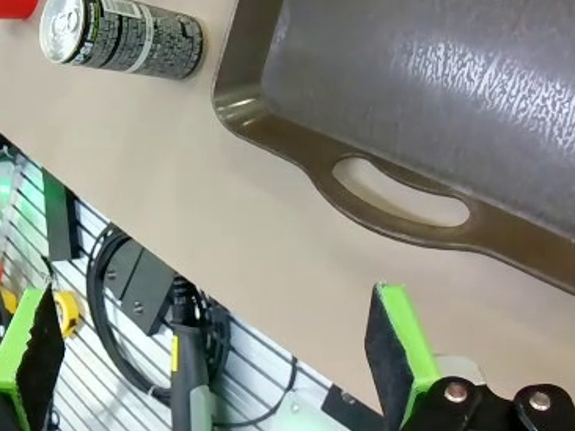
For the can near (91, 29) to end up horizontally centred in the image, which way sideways does it need to move?
right
Does the can near (91, 29) span less than 3cm in width? (Y/N)
N
